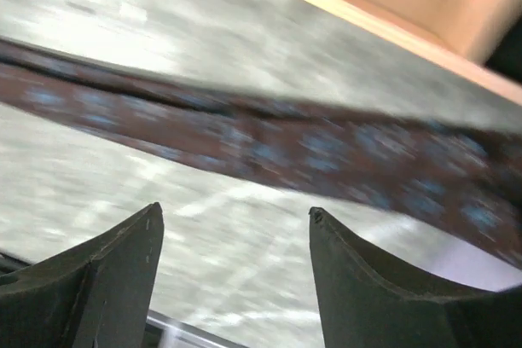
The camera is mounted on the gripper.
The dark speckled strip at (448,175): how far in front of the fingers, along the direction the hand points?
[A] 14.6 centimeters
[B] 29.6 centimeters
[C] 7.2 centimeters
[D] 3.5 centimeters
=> C
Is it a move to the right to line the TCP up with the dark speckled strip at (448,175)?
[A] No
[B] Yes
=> B
